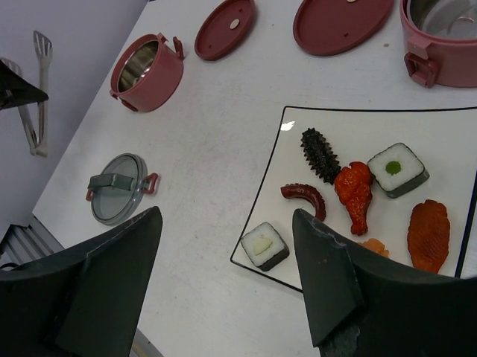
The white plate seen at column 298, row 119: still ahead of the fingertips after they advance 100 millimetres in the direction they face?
Yes.
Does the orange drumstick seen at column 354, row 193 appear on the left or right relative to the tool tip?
Pretty sure it's right.
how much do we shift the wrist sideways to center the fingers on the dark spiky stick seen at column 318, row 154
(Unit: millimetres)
Just about 98 millimetres right.
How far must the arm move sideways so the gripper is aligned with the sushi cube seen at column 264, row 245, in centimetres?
Just about 3.4 centimetres right.
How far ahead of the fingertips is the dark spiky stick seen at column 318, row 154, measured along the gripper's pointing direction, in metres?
Roughly 0.158 metres ahead of the tips.
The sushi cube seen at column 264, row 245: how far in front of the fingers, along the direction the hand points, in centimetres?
Something like 6.7 centimetres.
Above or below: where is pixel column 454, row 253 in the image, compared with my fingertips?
In the image, pixel column 454, row 253 is below the fingertips.
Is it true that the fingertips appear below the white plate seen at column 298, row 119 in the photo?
Yes.
